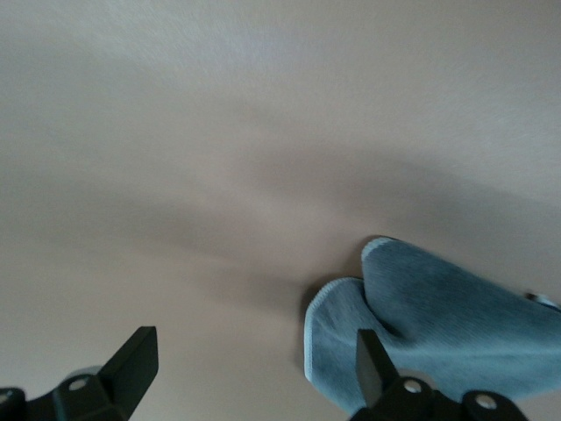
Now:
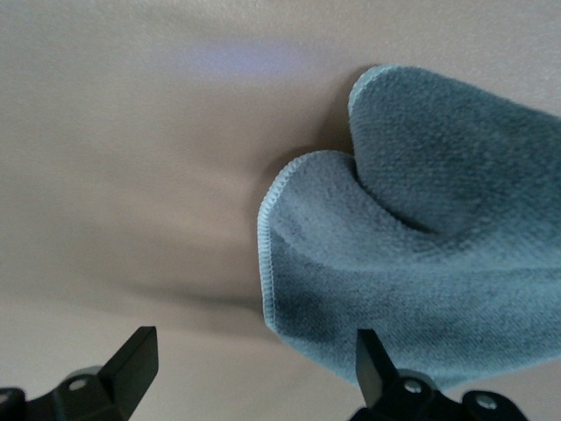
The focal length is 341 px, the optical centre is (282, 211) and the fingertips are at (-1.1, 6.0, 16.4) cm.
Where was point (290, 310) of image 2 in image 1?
[321, 368]
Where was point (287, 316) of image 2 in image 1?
[318, 371]
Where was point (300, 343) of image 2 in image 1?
[325, 388]
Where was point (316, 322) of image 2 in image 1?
[335, 375]
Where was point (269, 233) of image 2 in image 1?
[311, 321]
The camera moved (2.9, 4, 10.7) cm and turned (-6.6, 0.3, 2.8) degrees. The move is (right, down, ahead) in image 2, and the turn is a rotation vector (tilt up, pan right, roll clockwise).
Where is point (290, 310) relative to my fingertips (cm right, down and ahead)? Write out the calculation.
Match in image 1: (321, 368)
Lens distortion: small
Corrected for the turn = (321, 368) rotated by (6.6, -0.3, -2.8) degrees = (324, 321)
Shift in x = 324 − 290 = 34 px
Pixels from centre = 324 − 282 = 42 px
Depth = (focal length × move right − pixels from centre × move ahead) / shift = (341 × 2.9 − 42 × 10.7) / 34 = (988.9 − 449.4) / 34 = 539.5 / 34 = 15.9 cm
Right of the camera = (x − centre x) × depth / focal length = (290 − 282) × 15.9 / 341 = 0.4 cm
Down from the camera = (y − centre y) × depth / focal length = (310 − 211) × 15.9 / 341 = 4.6 cm
Offset = (right, down, depth) − fingertips = (0.4, 4.6, 15.9) − (-1.1, 6.0, 16.4) = (1.5, -1.4, -0.5) cm
Between the fingers? maybe
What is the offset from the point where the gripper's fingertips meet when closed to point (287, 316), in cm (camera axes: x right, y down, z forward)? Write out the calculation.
Match in image 1: (318, 371)
Lens distortion: small
Corrected for the turn = (318, 371) rotated by (6.6, -0.3, -2.8) degrees = (321, 323)
Shift in x = 321 − 287 = 34 px
Pixels from centre = 321 − 282 = 39 px
Depth = (focal length × move right − pixels from centre × move ahead) / shift = (341 × 2.9 − 39 × 10.7) / 34 = (988.9 − 417.3) / 34 = 571.6 / 34 = 16.8 cm
Right of the camera = (x − centre x) × depth / focal length = (287 − 282) × 16.8 / 341 = 0.2 cm
Down from the camera = (y − centre y) × depth / focal length = (316 − 211) × 16.8 / 341 = 5.2 cm
Offset = (right, down, depth) − fingertips = (0.2, 5.2, 16.8) − (-1.1, 6.0, 16.4) = (1.3, -0.8, 0.4) cm
Between the fingers? yes
